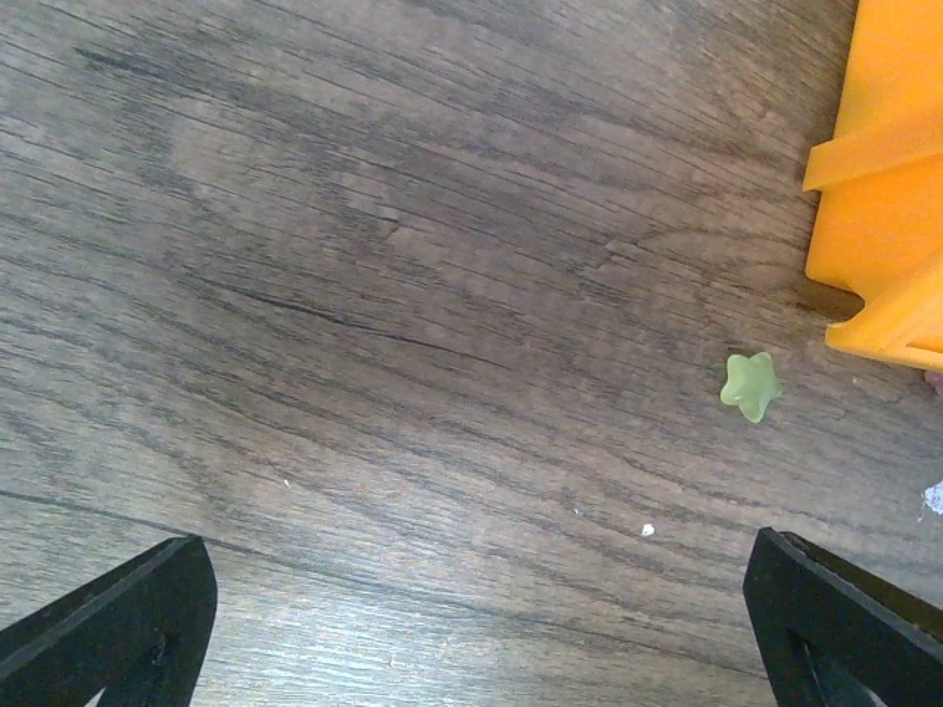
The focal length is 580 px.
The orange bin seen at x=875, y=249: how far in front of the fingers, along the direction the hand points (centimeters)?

8.5

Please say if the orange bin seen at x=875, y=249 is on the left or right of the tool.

right

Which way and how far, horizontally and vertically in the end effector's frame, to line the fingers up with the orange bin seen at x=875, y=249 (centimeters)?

right 11.0 and up 3.2

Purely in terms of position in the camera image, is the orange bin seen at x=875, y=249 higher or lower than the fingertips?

higher

